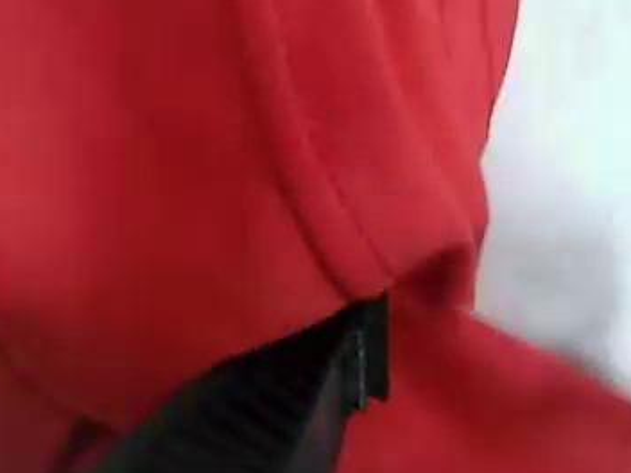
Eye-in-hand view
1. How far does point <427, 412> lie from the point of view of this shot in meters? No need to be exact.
0.13 m
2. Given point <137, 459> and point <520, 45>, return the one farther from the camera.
point <520, 45>
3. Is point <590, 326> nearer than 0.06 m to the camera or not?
no
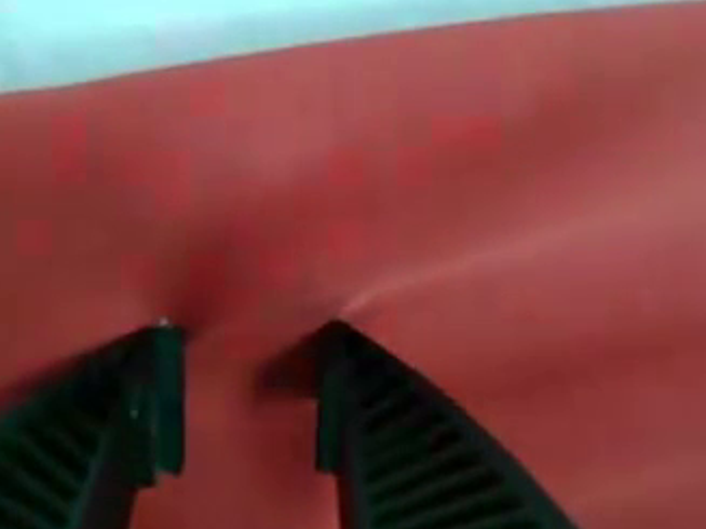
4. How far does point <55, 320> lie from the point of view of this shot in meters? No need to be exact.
0.13 m
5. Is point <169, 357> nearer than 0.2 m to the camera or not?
yes
